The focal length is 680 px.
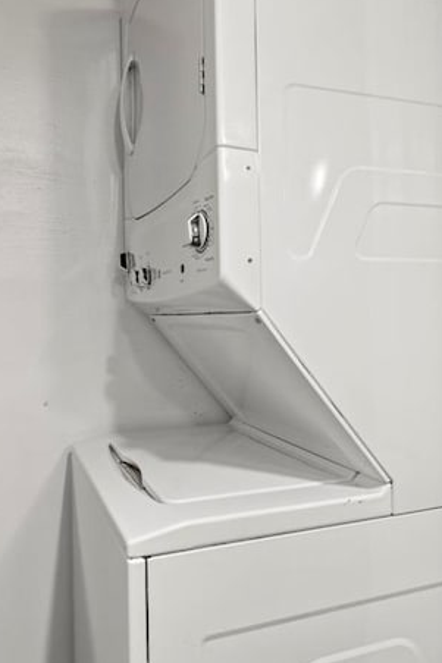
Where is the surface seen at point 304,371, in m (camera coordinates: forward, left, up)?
(1.21, -0.15, -0.07)

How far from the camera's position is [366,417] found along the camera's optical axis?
125cm

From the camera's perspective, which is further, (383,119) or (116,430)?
(116,430)

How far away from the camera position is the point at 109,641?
1280 mm

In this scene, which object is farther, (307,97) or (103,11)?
(103,11)

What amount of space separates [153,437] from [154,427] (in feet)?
0.47

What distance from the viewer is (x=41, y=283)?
1950 mm

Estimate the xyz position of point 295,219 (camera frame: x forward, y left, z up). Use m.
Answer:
(1.18, -0.13, 0.20)

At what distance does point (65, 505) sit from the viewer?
1985 millimetres

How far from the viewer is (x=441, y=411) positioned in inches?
52.2

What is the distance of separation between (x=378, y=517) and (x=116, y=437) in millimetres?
929

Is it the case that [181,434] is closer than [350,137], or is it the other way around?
[350,137]

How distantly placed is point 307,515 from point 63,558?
1046 mm

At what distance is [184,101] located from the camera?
1.30 metres

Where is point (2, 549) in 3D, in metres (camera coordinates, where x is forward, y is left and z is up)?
(1.94, 0.61, -0.61)

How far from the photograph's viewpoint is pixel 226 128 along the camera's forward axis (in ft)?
3.65

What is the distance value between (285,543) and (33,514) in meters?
1.02

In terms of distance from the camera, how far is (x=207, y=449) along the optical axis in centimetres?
169

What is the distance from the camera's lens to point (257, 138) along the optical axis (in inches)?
44.8

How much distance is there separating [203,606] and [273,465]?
411mm

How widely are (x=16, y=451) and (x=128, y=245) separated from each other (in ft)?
2.16
